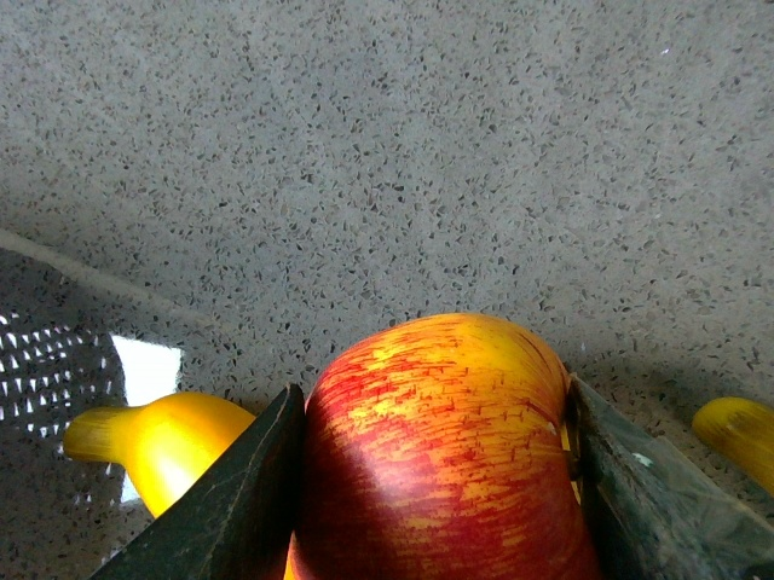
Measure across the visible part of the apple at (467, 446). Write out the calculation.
Physical size ≈ 4.4 cm
Edge pixels: (305, 446), (561, 446)
Size in the image = 561 - 305 = 256 px
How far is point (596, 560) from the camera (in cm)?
7.8
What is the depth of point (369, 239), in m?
0.173
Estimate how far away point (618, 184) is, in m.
0.166
